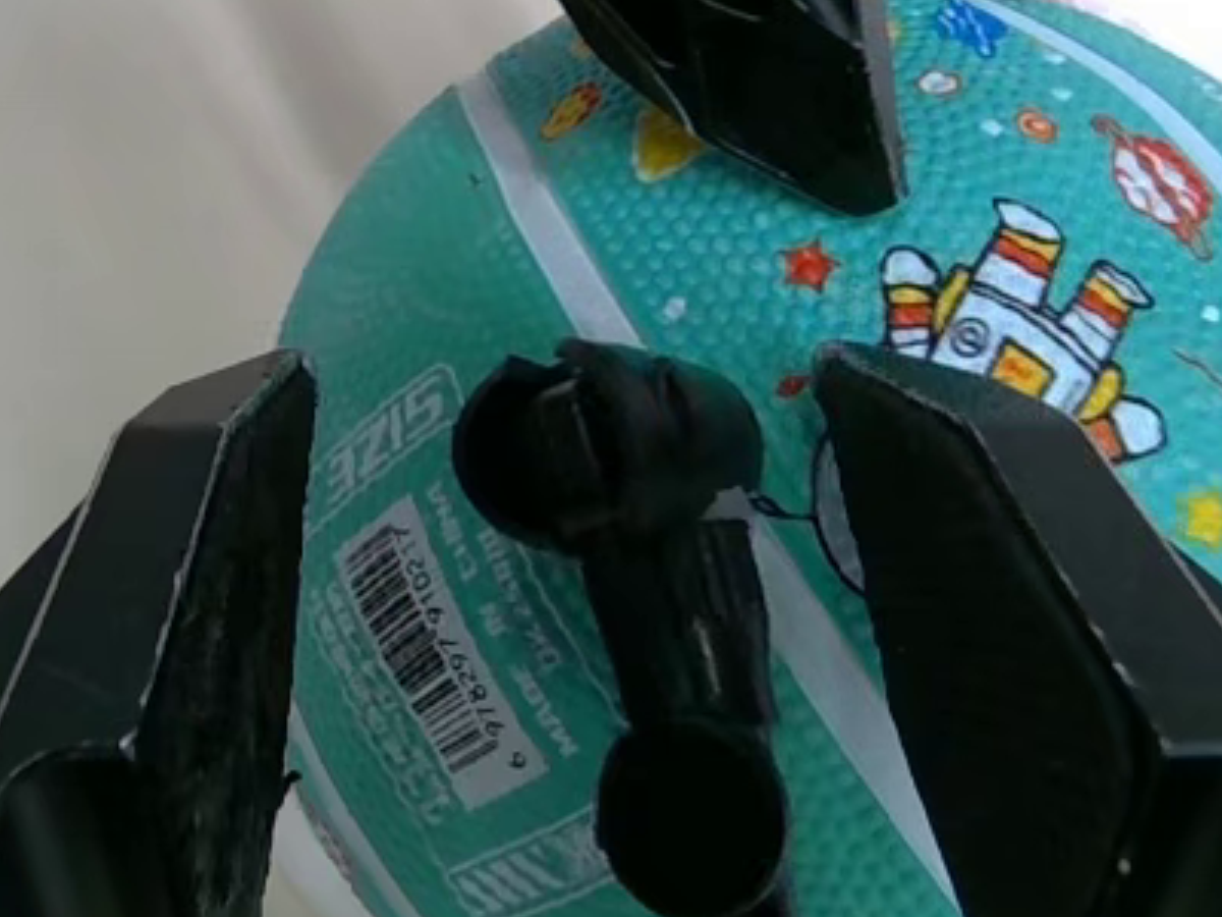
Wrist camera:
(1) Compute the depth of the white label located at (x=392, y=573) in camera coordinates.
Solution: Roughly 11.6 cm
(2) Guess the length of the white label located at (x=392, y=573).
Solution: Roughly 2.8 cm
